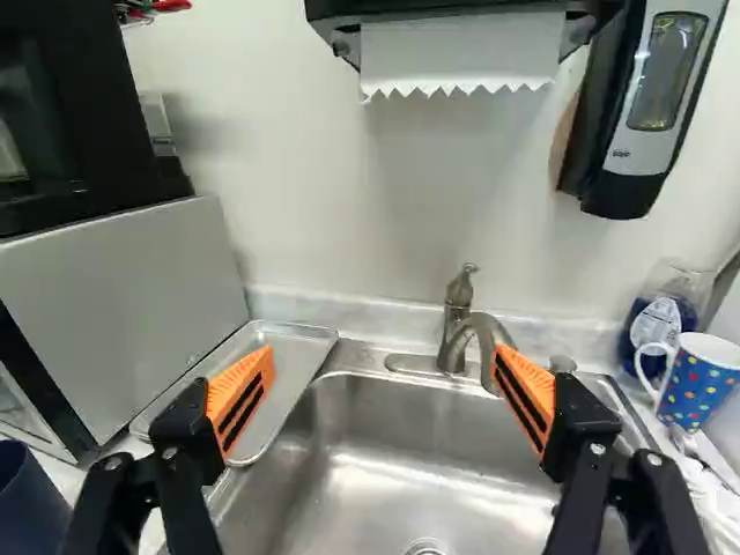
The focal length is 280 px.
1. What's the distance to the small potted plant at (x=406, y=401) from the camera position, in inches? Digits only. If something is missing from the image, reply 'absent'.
absent
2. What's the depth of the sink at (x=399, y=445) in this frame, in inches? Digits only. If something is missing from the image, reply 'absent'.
21.3
